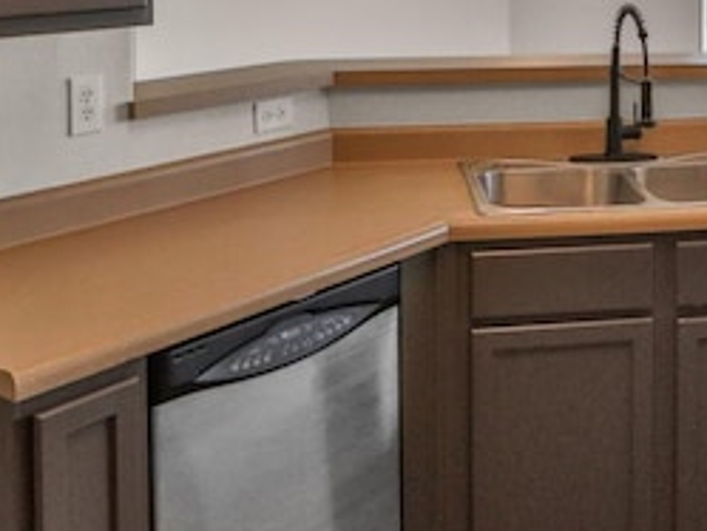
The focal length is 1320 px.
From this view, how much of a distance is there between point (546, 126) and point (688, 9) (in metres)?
5.86

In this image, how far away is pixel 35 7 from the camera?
2113 mm

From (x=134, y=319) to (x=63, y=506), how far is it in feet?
0.89

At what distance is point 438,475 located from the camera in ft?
8.41

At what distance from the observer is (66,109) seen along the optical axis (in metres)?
2.49

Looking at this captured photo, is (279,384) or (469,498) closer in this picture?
(279,384)

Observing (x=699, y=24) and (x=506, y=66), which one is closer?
(x=506, y=66)

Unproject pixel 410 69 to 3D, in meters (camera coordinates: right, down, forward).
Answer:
(0.14, -0.46, 3.12)

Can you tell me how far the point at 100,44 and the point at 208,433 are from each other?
859mm

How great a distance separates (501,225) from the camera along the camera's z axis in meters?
2.47

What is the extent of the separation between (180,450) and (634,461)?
1028mm

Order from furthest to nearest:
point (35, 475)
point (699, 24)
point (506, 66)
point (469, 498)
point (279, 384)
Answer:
point (699, 24) > point (506, 66) > point (469, 498) > point (279, 384) > point (35, 475)

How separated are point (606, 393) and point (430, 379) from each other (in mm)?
361

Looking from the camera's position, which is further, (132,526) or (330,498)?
(330,498)

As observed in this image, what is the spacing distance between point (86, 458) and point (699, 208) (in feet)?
4.18

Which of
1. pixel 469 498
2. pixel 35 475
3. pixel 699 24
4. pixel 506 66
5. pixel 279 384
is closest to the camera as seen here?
pixel 35 475

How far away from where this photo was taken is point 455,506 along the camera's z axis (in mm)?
2598

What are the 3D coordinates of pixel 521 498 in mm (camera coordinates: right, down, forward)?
(331, 455, 2612)

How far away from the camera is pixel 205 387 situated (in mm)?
2011

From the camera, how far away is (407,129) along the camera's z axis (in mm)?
3131

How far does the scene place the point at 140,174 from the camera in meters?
2.65

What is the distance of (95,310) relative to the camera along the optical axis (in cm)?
200

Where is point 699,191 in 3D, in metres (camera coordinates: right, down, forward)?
(0.83, -0.17, 3.08)
